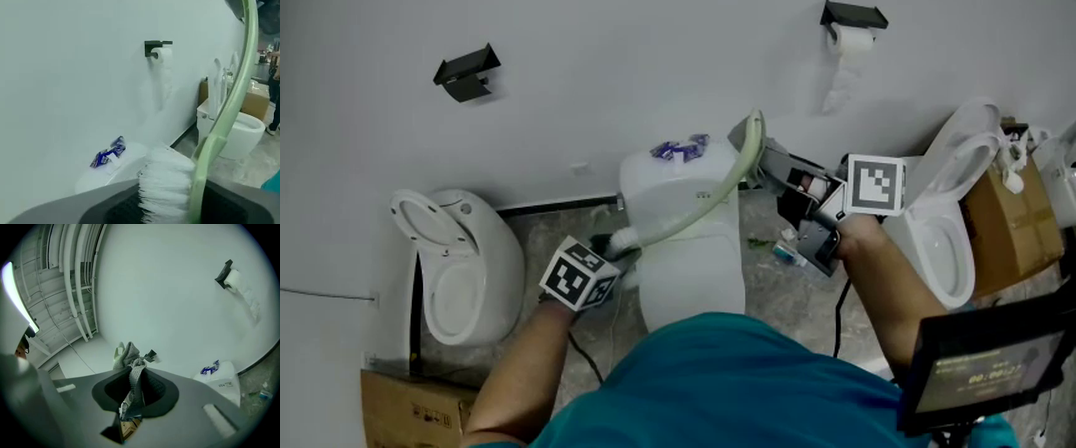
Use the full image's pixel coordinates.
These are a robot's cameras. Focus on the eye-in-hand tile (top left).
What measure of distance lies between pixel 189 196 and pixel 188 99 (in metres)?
1.345

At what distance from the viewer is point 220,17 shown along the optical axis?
1319mm

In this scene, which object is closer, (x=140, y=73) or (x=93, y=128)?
(x=93, y=128)

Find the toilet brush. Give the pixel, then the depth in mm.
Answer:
[197, 201], 69 mm

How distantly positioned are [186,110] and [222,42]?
48.52 inches

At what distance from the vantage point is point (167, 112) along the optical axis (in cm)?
113.3

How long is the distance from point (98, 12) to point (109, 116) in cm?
52.1

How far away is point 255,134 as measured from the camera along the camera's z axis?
33.25 inches

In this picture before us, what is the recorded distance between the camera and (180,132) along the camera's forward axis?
1.413 metres

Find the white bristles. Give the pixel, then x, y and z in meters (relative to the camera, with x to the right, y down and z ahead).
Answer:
(165,213), at (0.013, 0.066, 0.071)

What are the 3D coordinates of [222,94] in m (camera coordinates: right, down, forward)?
(0.789, -0.177, 1.095)

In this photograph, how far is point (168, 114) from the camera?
114.6 centimetres

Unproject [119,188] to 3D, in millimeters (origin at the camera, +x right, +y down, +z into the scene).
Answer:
(-17, 54, 88)

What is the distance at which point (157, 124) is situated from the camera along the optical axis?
1078mm

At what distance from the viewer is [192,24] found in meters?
0.985

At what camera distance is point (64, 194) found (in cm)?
65.2

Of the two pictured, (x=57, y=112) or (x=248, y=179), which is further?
(x=248, y=179)

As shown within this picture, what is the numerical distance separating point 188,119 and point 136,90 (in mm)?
879

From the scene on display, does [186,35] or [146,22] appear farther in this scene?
[186,35]
